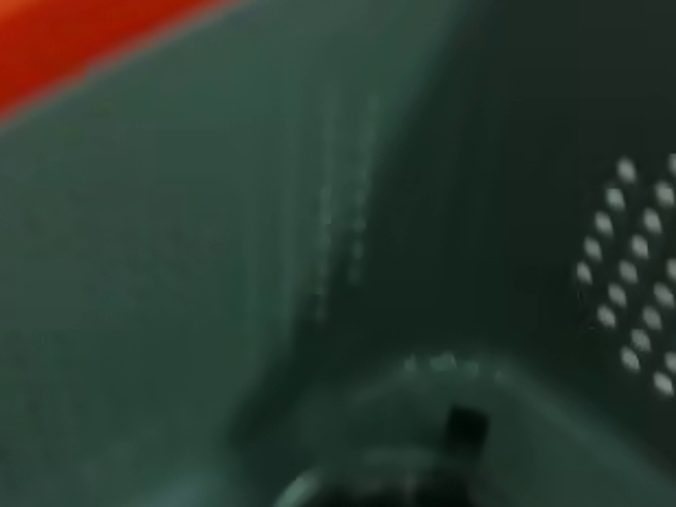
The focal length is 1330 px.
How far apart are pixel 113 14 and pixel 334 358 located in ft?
0.553

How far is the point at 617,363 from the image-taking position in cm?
35.5

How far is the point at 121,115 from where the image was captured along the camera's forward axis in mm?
240

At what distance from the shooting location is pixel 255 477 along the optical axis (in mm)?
365

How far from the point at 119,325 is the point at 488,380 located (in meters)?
0.134

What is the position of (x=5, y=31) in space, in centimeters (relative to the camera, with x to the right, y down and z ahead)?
(-5.2, -3.5, 20.8)

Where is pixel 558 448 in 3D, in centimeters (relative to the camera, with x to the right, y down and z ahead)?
(6.0, 5.4, 37.5)

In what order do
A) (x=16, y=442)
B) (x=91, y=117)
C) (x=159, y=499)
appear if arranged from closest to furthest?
(x=91, y=117), (x=16, y=442), (x=159, y=499)

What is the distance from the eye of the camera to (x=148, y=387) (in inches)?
12.49

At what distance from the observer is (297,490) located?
1.040 feet

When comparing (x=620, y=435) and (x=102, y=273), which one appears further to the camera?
(x=620, y=435)

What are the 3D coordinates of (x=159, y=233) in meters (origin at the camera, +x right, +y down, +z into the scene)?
(-0.037, -0.004, 0.274)

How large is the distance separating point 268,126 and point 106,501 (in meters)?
0.123

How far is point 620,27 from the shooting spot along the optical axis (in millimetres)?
281

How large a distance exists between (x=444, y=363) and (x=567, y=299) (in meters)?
0.050

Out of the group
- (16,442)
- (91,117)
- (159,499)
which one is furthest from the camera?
(159,499)

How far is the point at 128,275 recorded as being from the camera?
0.908ft

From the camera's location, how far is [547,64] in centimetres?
29.7

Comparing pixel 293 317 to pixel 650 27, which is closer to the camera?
pixel 650 27

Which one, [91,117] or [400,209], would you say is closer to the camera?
[91,117]

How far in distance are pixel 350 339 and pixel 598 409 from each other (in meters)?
0.071

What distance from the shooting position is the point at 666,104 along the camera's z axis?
0.287 m

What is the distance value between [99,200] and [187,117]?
0.023m
